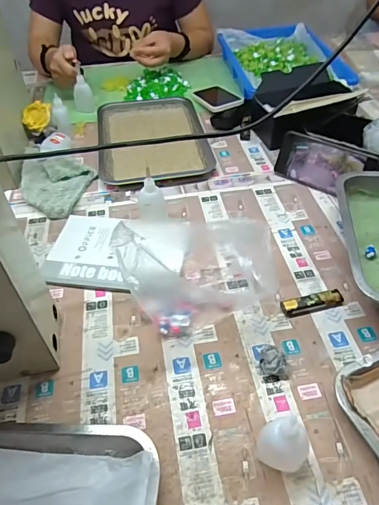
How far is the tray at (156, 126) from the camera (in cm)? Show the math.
Opposite edges: (98, 159), (215, 159)
Real size ≈ 24.0 cm
Apparent size = 215 - 98 = 117 px
Focal length ≈ 390 px
Distance = focal length * real size / apparent size = 390 * 24.0 / 117 = 80.0 cm
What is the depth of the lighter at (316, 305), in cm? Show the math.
Opposite edges: (281, 310), (342, 296)
Real size ≈ 8.0 cm
Apparent size = sqrt((342 - 281)^2 + (310 - 296)^2) = 63 px
Distance = focal length * real size / apparent size = 390 * 8.0 / 63 = 49.5 cm
